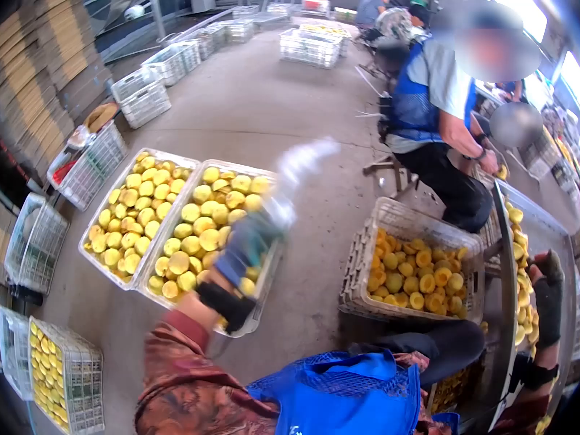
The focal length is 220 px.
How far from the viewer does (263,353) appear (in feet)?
2.215

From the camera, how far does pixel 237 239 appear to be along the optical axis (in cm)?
34.3

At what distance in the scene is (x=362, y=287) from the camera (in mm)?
567

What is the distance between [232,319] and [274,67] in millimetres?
2105

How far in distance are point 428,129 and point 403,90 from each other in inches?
6.83

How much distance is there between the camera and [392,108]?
0.753 metres

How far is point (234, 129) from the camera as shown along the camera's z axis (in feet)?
3.928

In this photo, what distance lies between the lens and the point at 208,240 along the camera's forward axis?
0.622m

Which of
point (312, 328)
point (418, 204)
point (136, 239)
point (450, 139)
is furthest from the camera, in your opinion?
point (418, 204)

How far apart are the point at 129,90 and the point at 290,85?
156.1 cm

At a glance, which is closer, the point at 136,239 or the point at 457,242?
the point at 136,239

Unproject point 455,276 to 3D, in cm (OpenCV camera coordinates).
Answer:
(61.4, 22.1, 64.0)

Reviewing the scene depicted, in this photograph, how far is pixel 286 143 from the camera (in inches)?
44.65

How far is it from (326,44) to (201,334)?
2186 mm

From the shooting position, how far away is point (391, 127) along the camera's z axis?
779 millimetres

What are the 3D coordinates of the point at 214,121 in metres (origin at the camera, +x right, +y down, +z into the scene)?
(-0.471, -0.604, 1.250)

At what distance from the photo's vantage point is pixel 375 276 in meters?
0.728

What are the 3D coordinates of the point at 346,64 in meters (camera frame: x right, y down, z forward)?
(0.596, -1.568, 1.845)

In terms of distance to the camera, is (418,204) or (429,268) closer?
(429,268)

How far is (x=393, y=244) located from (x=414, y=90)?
23.99 inches

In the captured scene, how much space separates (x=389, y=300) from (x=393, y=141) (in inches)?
24.16

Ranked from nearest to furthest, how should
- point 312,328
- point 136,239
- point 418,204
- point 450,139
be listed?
point 450,139 < point 136,239 < point 312,328 < point 418,204
